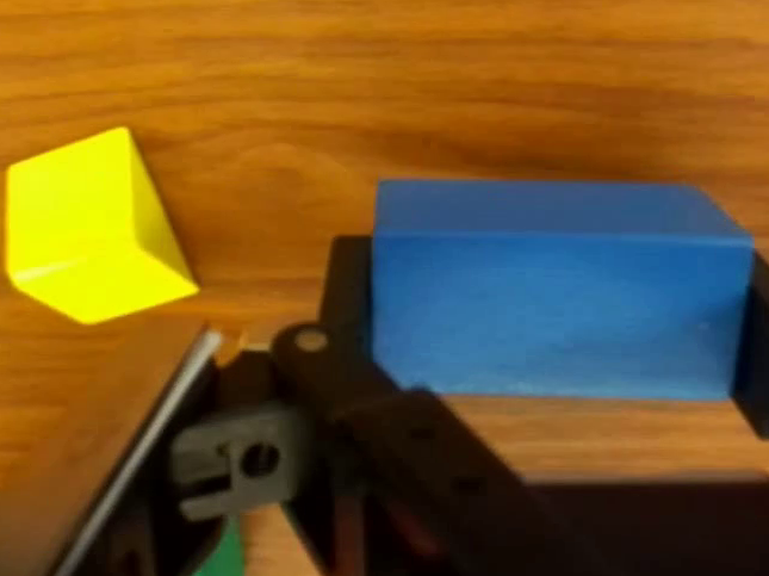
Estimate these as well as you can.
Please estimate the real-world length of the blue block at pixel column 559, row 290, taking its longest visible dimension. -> About 0.061 metres
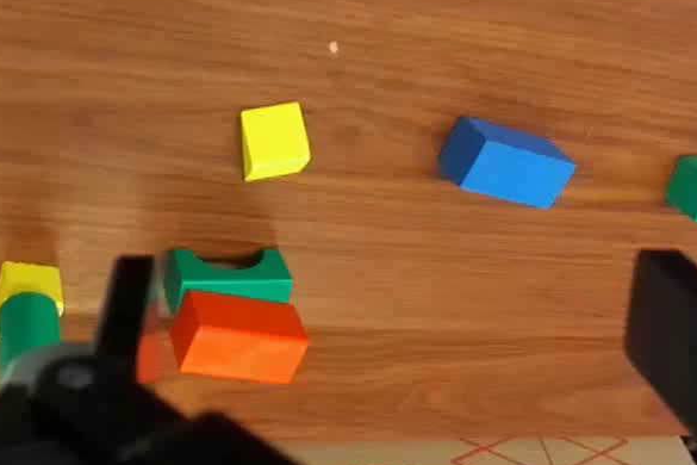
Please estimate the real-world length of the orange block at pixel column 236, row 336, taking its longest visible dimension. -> About 0.068 metres
